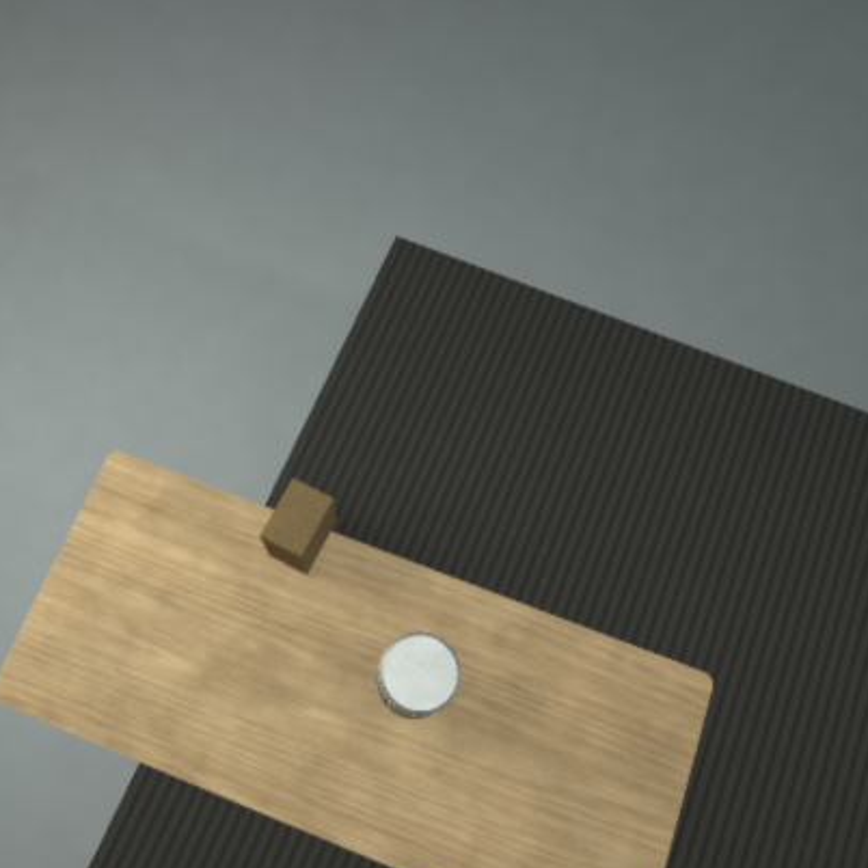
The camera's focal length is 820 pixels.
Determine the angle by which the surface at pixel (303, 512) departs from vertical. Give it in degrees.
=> About 90°.
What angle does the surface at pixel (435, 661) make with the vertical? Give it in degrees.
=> About 90°.
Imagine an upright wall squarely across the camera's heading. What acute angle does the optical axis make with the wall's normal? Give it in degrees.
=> About 68°.
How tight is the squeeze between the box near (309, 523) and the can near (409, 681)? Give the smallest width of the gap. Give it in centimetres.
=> About 11.9 cm.
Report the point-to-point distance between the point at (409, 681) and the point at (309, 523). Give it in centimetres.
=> About 17.9 cm.
